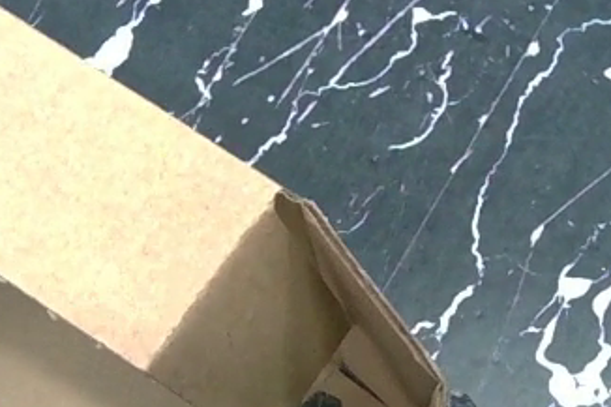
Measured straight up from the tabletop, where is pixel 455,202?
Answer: 0.0 in
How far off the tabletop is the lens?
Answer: 9.0 in
